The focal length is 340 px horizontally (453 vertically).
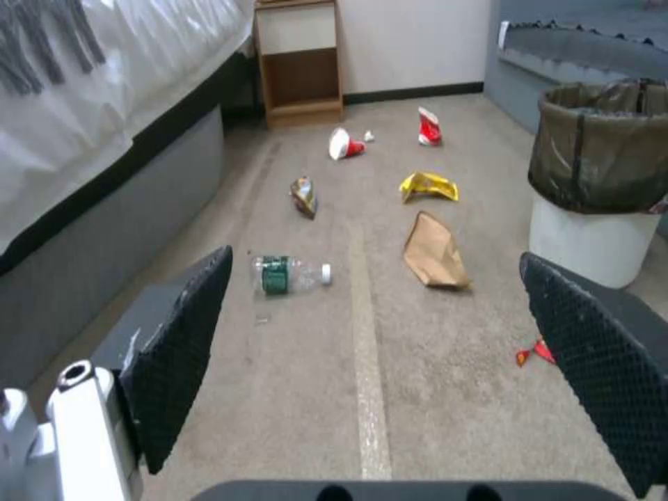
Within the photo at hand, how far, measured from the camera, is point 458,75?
6.184 ft

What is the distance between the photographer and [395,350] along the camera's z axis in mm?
574

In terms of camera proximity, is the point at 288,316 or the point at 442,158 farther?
the point at 442,158

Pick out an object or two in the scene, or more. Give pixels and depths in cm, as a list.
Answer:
- trash can (596,181): 55.7 cm

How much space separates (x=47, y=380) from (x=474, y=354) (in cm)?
73.0

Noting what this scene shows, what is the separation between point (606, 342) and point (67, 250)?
772mm

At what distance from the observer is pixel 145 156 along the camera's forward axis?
32.05 inches

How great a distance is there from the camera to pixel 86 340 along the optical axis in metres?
0.66

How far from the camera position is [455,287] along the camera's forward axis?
68.5 cm

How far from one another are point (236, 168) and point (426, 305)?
903 millimetres

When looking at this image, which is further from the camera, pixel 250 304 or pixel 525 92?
pixel 525 92

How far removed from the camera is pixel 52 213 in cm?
55.0

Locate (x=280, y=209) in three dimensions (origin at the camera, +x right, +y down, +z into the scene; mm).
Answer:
(-158, -101, 1009)

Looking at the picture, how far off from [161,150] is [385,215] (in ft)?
1.98

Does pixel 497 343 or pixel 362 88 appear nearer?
pixel 497 343

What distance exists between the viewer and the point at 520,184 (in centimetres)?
101.4

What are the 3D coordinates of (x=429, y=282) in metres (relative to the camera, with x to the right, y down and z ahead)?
(0.193, 0.040, 0.683)

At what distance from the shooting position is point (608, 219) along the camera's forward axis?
1.868 feet
